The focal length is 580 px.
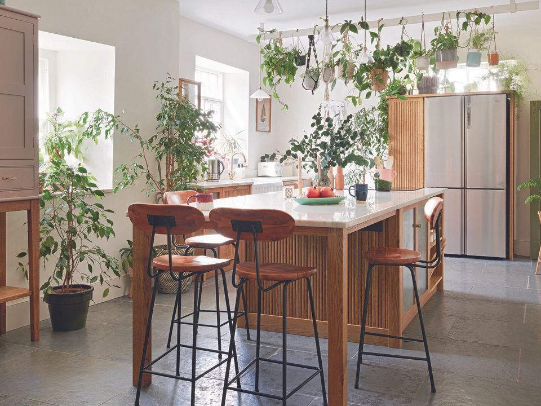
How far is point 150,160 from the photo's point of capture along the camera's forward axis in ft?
17.4

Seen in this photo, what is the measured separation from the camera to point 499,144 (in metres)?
6.99

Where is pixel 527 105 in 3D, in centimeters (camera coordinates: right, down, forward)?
(317, -121, 732)

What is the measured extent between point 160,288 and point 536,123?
5012 mm

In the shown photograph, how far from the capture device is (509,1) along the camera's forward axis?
5801 mm

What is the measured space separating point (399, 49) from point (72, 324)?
2845mm

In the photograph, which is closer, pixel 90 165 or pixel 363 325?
pixel 363 325

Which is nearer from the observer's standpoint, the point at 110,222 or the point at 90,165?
the point at 110,222

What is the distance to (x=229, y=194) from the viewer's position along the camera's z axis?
5.99 metres

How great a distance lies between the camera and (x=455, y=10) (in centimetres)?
615

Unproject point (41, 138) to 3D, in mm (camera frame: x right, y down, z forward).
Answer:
(-1834, -512, 4561)

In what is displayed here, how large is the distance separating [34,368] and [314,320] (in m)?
1.62

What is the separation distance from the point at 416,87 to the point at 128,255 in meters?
4.51

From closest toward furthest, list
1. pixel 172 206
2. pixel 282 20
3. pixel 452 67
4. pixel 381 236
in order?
pixel 172 206
pixel 381 236
pixel 452 67
pixel 282 20

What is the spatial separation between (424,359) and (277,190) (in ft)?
14.4

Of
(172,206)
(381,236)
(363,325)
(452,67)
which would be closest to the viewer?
(172,206)

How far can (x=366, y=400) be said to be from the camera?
2811 mm

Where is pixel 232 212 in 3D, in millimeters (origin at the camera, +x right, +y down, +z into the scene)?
(-162, 39, 2456)

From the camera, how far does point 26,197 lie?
11.7 ft

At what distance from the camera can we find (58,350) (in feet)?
11.4

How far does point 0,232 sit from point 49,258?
1.82 ft

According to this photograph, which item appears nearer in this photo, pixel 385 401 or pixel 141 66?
pixel 385 401

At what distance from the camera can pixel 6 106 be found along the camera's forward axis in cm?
343
